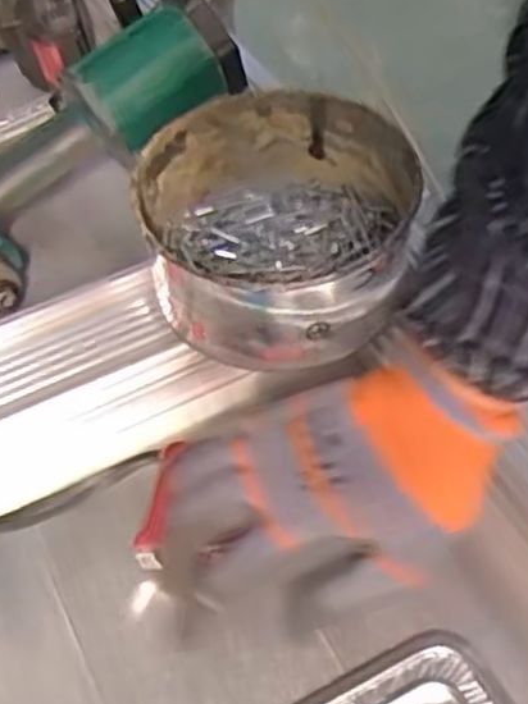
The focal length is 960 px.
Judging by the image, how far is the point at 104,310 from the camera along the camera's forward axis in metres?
0.612

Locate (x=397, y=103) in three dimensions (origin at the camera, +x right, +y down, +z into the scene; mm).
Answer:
(257, -479, 1830)

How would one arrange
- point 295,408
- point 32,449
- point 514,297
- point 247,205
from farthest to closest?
point 247,205 > point 32,449 > point 295,408 > point 514,297

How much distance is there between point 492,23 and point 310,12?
390 millimetres

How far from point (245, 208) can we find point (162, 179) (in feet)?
0.203

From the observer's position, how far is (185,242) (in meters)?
0.606

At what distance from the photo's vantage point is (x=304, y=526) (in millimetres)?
410

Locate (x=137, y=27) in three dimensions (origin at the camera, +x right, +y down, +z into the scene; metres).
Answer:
(-0.090, -0.232, 0.679)

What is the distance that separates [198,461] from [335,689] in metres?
0.131

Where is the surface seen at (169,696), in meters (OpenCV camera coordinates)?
(-0.047, 0.171, 0.476)

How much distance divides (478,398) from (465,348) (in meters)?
0.033

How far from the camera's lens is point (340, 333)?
0.542 m

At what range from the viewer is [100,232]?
764 mm

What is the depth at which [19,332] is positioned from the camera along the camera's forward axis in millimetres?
594

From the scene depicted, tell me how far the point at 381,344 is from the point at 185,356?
0.118 metres

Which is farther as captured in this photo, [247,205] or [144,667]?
[247,205]

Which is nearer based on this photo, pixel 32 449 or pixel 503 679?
pixel 503 679

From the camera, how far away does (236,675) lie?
0.479 meters

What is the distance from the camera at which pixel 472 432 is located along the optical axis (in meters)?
0.419

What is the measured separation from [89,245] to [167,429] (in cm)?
21.7

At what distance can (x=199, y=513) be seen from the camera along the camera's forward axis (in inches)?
16.86

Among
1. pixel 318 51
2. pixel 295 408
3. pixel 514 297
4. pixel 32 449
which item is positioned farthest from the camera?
pixel 318 51

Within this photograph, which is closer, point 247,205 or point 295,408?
point 295,408
